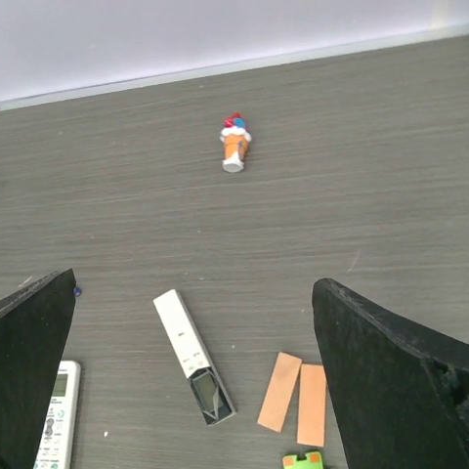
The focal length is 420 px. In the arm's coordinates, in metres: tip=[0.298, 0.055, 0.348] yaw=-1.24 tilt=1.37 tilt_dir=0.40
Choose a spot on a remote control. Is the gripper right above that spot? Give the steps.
Remote control: at (58, 434)
Where the gripper would land: (290, 395)
Offset right in the image ≈ -0.256 m
Offset up in the image ≈ -0.036 m
Image right, in the arm's axes = (cos(yaw), sin(yaw)) = (cos(-1.24), sin(-1.24)) = (0.325, -0.946)
Image up, in the arm's axes = (-sin(yaw), cos(yaw)) = (0.946, 0.325)
Move = offset right * image right + offset up * image up = -0.256 * (0.325, -0.946) + (-0.036) * (0.946, 0.325) = (-0.117, 0.230) m
Target = tip + move = (0.298, 0.055) + (-0.117, 0.230) = (0.181, 0.285) m
Distance to move = sqrt((-0.117)^2 + 0.230^2) = 0.258 m
Lined up (within 0.02 m)? 0.258 >= 0.02, so no
